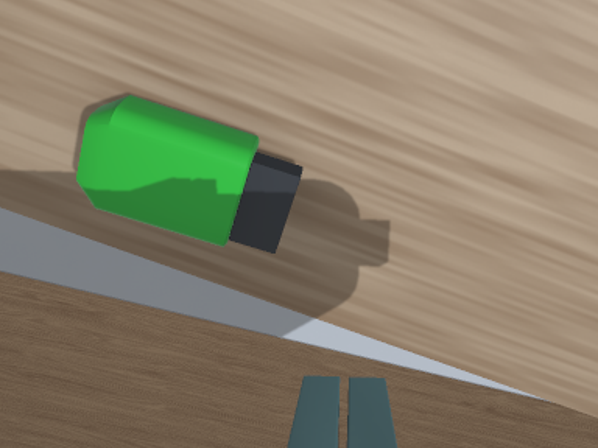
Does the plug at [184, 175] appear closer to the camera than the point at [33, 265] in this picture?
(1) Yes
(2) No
(1) Yes
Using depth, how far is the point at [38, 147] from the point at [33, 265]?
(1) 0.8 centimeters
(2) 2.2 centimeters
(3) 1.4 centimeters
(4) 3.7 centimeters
(4) 3.7 centimeters
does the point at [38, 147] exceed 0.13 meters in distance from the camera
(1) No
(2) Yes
(2) Yes
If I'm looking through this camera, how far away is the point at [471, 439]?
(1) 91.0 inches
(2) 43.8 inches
(2) 43.8 inches
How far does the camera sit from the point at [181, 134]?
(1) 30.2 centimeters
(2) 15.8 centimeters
(2) 15.8 centimeters
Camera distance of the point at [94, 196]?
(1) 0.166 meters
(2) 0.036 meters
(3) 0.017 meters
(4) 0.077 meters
(1) 0.166 meters
